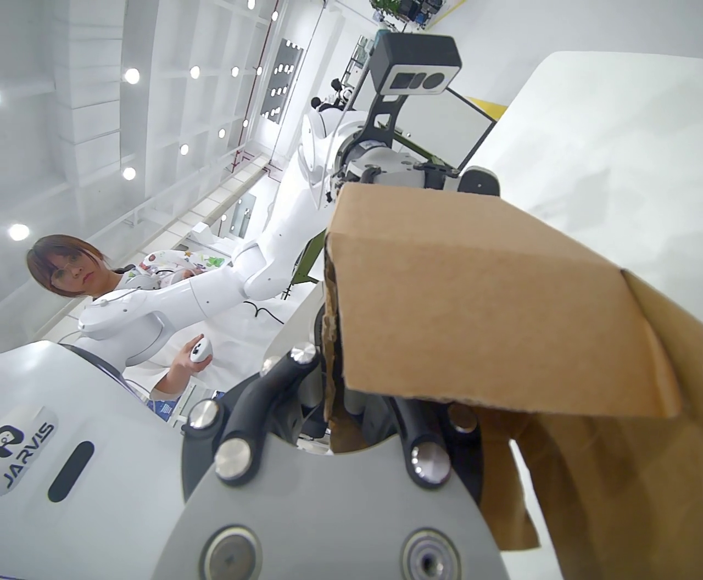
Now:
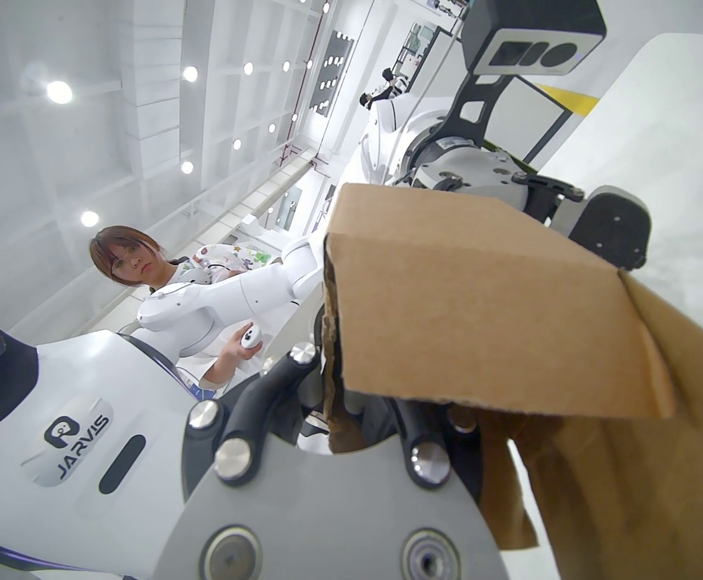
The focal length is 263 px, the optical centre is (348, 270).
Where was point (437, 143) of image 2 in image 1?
[360, 145]
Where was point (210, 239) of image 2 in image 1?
[157, 248]
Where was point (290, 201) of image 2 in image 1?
[244, 208]
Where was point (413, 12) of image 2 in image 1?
[360, 26]
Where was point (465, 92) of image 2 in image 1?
[376, 107]
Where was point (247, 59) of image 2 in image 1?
[194, 62]
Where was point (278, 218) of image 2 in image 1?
[232, 225]
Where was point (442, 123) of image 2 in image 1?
[362, 130]
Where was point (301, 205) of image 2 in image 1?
[256, 212]
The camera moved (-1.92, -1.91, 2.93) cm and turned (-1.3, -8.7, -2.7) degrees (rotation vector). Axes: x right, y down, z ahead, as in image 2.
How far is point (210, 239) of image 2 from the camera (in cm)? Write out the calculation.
Match in image 1: (157, 248)
Lens distortion: too large to triangulate
Depth ≈ 515.4 cm
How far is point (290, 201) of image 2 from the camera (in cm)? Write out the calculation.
Match in image 1: (244, 208)
Lens distortion: small
With the camera's turn undone = (244, 208) rotated by (1.3, 8.7, 2.7) degrees = (290, 201)
Shift in x = 290 - 290 = 0 px, too small to triangulate
Depth ≈ 605.8 cm
